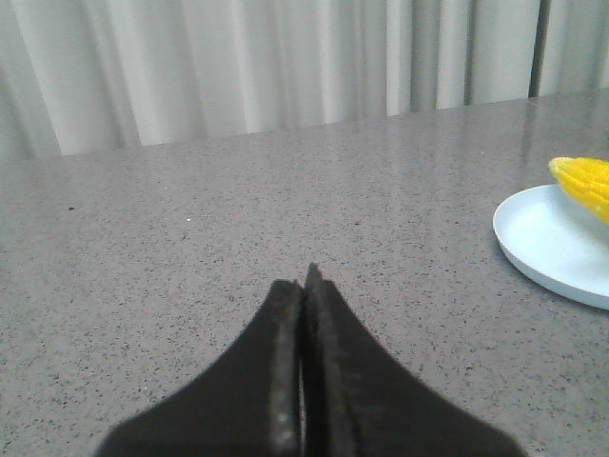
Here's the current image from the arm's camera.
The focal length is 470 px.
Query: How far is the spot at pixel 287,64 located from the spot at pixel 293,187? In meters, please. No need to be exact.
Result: 0.27
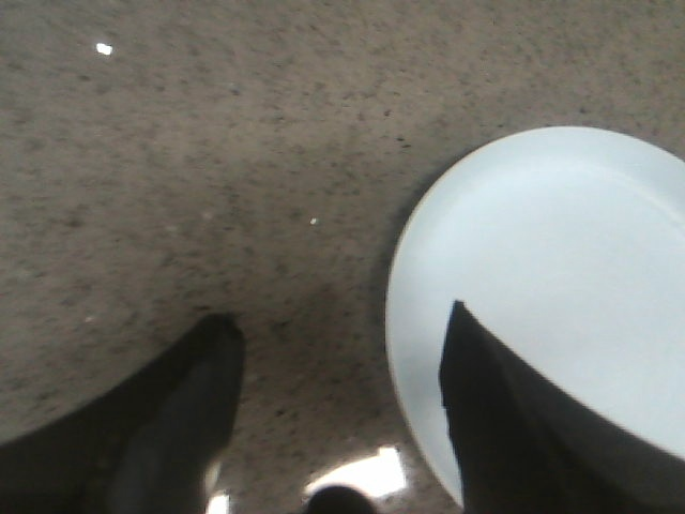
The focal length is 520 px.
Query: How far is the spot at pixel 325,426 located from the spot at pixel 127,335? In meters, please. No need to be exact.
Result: 0.09
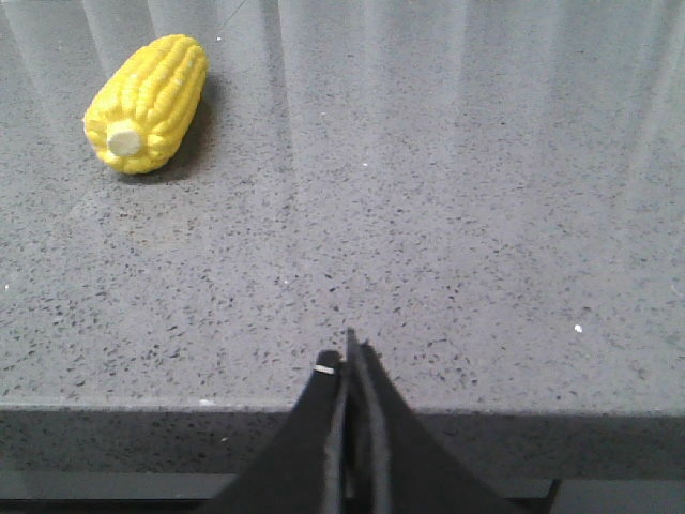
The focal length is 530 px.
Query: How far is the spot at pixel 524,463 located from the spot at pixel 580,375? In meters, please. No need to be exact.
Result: 0.03
